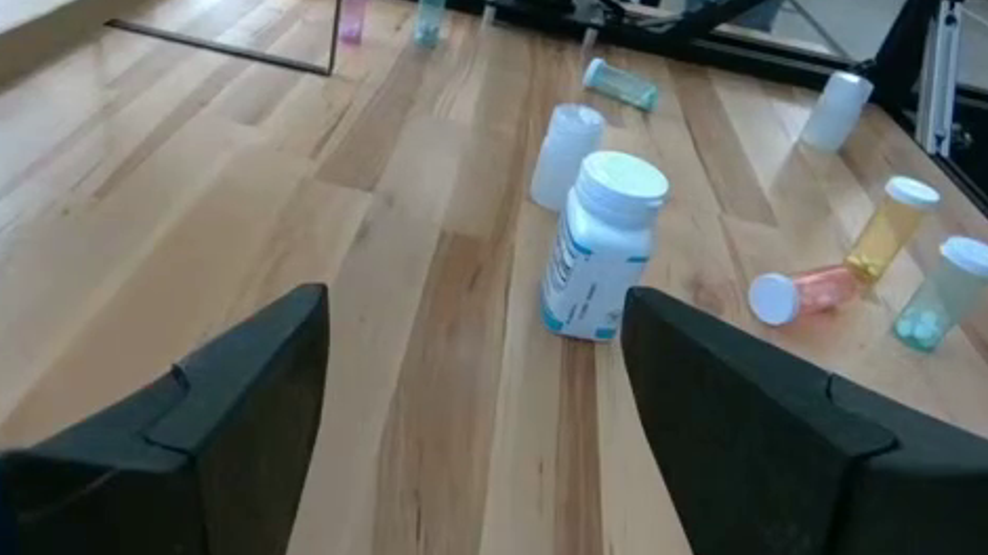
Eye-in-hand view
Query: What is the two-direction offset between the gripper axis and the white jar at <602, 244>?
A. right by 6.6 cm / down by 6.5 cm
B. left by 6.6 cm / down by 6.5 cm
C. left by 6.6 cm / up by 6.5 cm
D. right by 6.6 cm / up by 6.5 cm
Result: A.
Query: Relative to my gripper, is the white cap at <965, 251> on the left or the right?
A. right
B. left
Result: A.
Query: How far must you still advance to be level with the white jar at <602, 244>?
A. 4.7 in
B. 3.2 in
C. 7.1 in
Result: C.
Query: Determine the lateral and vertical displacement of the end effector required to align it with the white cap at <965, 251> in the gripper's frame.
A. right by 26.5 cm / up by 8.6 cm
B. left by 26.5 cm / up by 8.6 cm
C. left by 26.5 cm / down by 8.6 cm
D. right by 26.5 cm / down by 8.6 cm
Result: D.
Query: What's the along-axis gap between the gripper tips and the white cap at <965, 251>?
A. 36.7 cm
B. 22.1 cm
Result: B.
